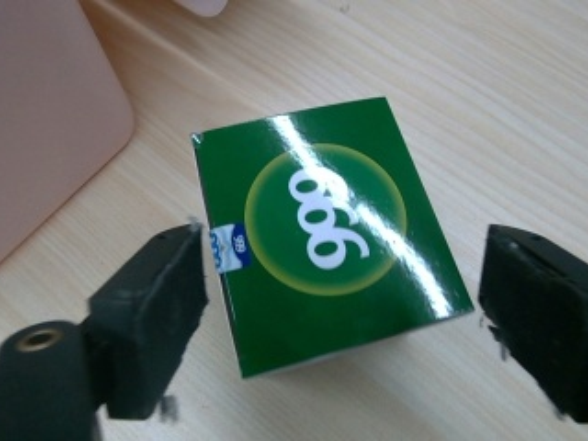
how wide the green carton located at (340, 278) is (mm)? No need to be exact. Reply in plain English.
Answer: Around 74 mm, I'd say.
